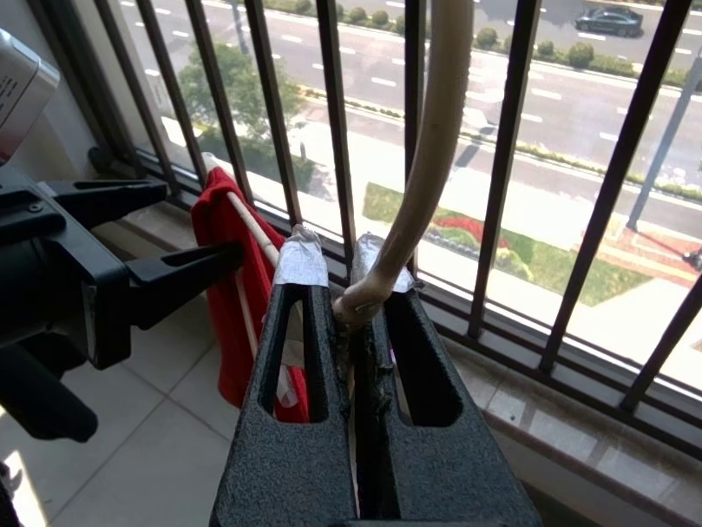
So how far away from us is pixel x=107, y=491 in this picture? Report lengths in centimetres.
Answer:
The depth is 123.0 cm.
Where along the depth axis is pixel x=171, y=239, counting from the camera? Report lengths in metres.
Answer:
I'd estimate 1.319 m.
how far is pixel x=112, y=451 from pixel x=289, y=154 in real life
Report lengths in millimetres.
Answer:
Approximately 850 mm.
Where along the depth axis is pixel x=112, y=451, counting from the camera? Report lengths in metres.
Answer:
That's 1.302 m.
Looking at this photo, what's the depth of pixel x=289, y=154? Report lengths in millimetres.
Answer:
Depth: 1027 mm.
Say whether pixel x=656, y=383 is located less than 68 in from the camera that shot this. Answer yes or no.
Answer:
Yes
